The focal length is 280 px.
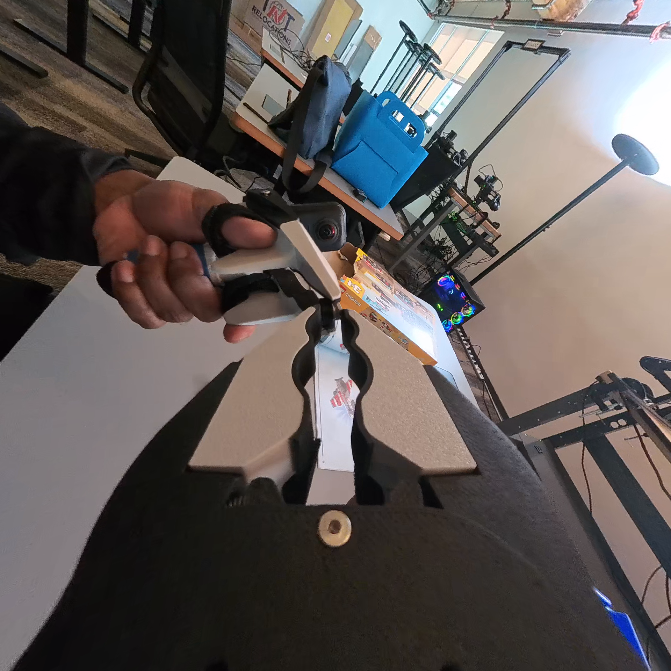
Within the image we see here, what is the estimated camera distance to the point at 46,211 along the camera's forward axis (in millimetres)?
209

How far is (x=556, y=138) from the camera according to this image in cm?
296.7

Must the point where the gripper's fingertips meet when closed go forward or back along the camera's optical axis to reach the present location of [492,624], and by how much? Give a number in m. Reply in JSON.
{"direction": "back", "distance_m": 0.112}

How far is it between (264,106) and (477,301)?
2.184 m

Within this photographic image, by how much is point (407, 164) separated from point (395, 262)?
1.899 metres

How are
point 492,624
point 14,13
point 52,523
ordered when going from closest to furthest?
1. point 492,624
2. point 52,523
3. point 14,13

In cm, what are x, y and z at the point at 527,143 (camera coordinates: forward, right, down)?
(324.2, 221.5, -221.1)

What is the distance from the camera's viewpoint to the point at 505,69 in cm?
373.9

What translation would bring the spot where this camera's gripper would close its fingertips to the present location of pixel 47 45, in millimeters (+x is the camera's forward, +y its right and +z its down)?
(1610, -1801, -1803)

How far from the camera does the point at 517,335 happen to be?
2.692m

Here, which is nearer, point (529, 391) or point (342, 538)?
point (342, 538)

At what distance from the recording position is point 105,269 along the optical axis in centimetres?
18.6

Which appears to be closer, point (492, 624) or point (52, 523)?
point (492, 624)

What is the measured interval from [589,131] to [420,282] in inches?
81.07

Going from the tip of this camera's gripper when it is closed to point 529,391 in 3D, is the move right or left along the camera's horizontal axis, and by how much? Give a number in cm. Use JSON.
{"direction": "right", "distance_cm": 169.9}

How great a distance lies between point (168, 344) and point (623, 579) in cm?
216.5

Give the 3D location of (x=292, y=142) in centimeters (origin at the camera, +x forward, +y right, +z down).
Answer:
(91.8, -14.1, -63.0)

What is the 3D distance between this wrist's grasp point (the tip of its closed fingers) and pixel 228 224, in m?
0.084

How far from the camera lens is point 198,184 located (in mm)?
511

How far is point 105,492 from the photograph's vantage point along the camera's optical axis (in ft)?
0.693

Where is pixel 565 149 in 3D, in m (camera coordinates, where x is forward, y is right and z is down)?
(2.850, 2.330, -1.880)

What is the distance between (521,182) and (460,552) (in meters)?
4.118

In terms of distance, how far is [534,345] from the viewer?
8.340ft

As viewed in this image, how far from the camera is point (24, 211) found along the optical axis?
21.0cm

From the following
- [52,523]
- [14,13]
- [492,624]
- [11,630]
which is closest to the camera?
[492,624]

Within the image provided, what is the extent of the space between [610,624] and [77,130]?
7.556 feet

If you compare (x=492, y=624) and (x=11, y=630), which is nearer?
(x=492, y=624)
